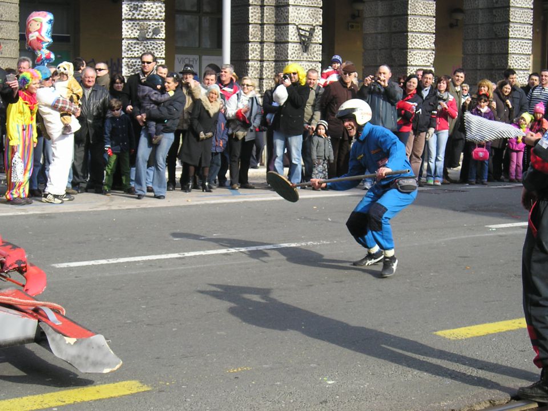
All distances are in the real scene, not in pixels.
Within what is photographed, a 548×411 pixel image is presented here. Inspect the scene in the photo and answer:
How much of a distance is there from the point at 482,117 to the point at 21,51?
10967mm

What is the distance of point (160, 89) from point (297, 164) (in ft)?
8.51

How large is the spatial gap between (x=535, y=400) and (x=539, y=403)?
3 centimetres

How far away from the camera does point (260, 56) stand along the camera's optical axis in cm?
1956

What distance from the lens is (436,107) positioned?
1499 centimetres

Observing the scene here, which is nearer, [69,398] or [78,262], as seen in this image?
[69,398]

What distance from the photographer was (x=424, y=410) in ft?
16.0

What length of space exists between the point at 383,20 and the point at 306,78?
7482 millimetres

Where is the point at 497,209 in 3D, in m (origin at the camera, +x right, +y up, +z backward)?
(3.08, -0.06, -12.41)

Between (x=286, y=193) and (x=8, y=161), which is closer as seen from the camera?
(x=286, y=193)

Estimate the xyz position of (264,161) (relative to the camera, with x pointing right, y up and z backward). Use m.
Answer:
(-0.18, 0.86, -17.52)

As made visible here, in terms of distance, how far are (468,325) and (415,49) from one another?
1505cm

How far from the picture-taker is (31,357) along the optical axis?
18.2 feet

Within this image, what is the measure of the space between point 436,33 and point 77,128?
57.9 ft

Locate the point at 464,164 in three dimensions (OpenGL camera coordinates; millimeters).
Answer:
(3349, 718, -15859)

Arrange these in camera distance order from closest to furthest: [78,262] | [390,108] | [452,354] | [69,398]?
[69,398] → [452,354] → [78,262] → [390,108]

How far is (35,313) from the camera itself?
501 centimetres

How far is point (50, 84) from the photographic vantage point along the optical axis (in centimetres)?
1219

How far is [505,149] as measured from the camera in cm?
1620

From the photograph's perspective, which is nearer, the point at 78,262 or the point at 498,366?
the point at 498,366

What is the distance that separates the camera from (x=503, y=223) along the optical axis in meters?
11.1

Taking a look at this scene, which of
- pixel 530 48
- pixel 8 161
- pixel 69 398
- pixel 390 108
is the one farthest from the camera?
pixel 530 48

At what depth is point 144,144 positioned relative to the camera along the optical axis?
12.8 meters
